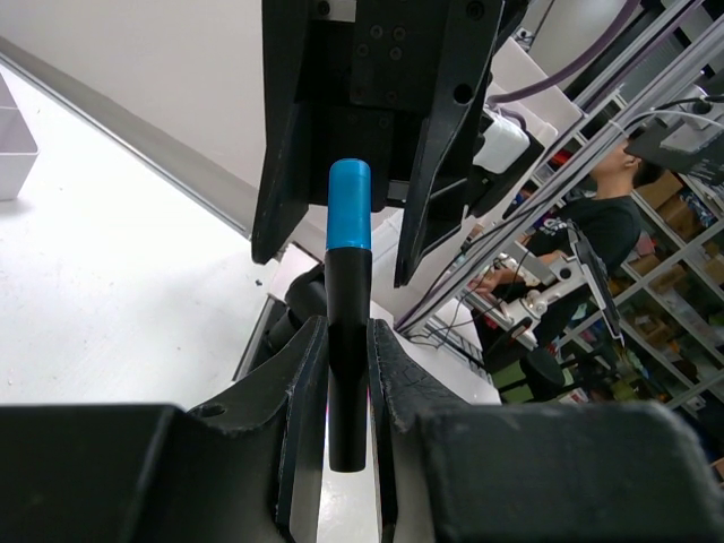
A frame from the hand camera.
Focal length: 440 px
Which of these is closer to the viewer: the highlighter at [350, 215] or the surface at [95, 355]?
the highlighter at [350, 215]
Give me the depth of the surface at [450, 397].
7.9 centimeters
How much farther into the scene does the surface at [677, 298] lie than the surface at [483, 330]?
257.3 centimeters
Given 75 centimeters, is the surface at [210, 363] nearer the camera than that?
yes
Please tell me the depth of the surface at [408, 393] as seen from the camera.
8.2 centimeters
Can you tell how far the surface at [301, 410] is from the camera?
8.0 centimeters
